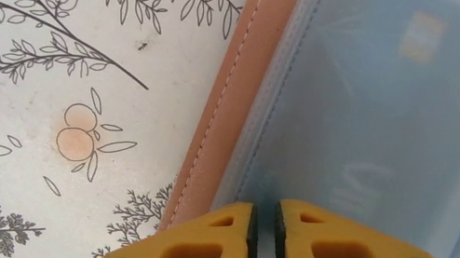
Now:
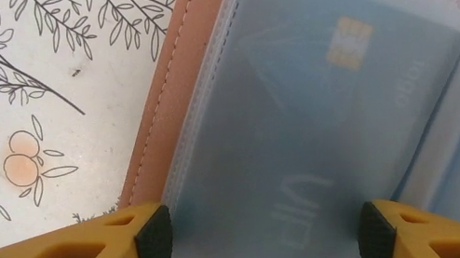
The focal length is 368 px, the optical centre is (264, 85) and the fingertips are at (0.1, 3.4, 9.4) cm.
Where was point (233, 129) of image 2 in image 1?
[305, 111]
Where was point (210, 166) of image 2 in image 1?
[280, 147]
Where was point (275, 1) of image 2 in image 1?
out of view
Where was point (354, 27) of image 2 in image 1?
[428, 22]
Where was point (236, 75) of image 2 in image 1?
[313, 61]
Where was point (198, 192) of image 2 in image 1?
[264, 175]
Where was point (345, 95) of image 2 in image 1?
[413, 86]
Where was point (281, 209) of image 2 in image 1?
[340, 195]
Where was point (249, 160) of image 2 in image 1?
[318, 142]
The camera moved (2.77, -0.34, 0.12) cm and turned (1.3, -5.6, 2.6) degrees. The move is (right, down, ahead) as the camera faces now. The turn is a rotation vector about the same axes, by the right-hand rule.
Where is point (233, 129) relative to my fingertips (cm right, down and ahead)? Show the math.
Match in image 1: (305, 111)
Lens distortion: small
Without the rotation = (305, 111) rotated by (-1.3, 5.6, -2.6) degrees = (343, 117)
Parallax in x = 343 - 233 = 110 px
Pixels from centre = 343 - 264 = 79 px
Depth = (focal length * move right - pixels from centre * move ahead) / parallax = (368 * 2.77 - 79 * 0.12) / 110 = (1019.36 - 9.48) / 110 = 1009.88 / 110 = 9.2 cm
Right of the camera = (x - centre x) * depth / focal length = (233 - 264) * 9.2 / 368 = -0.8 cm
Down from the camera = (y - centre y) * depth / focal length = (129 - 85) * 9.2 / 368 = 1.1 cm
Offset = (right, down, depth) - fingertips = (-0.8, 1.1, 9.2) - (0.1, 3.4, 9.4) = (-0.9, -2.3, -0.2) cm
Between the fingers? no
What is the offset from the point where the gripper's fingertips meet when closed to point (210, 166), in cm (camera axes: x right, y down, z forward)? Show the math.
Match in image 1: (280, 147)
Lens distortion: small
Without the rotation = (280, 147) rotated by (-1.3, 5.6, -2.6) degrees = (319, 155)
Parallax in x = 319 - 210 = 109 px
Pixels from centre = 319 - 264 = 55 px
Depth = (focal length * move right - pixels from centre * move ahead) / parallax = (368 * 2.77 - 55 * 0.12) / 109 = (1019.36 - 6.6) / 109 = 1012.76 / 109 = 9.3 cm
Right of the camera = (x - centre x) * depth / focal length = (210 - 264) * 9.3 / 368 = -1.4 cm
Down from the camera = (y - centre y) * depth / focal length = (166 - 85) * 9.3 / 368 = 2.0 cm
Offset = (right, down, depth) - fingertips = (-1.4, 2.0, 9.3) - (0.1, 3.4, 9.4) = (-1.5, -1.4, -0.1) cm
Between the fingers? maybe
